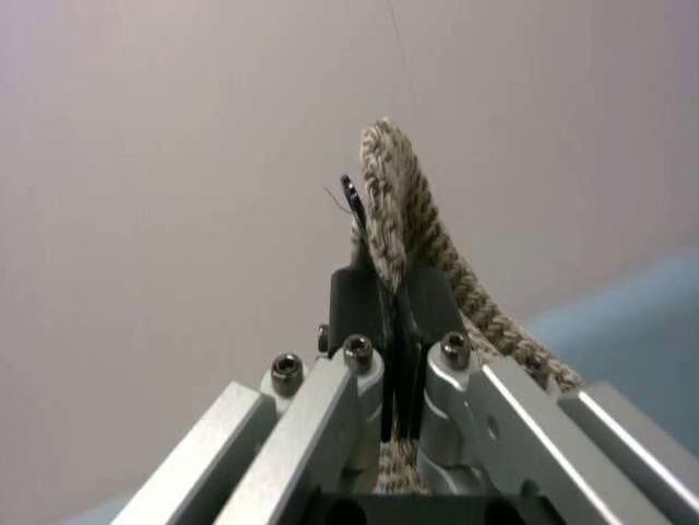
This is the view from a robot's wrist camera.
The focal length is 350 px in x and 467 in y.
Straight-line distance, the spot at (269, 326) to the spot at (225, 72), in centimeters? It comes to 38.8 cm.
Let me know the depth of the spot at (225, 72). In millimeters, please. Looks like 703 mm.
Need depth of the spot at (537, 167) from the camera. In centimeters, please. About 69.1 cm.
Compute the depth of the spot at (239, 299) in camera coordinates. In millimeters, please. About 675 mm from the camera.
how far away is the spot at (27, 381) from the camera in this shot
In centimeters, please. The spot at (27, 381) sits about 66.6 cm away.
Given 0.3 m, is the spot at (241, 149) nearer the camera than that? no
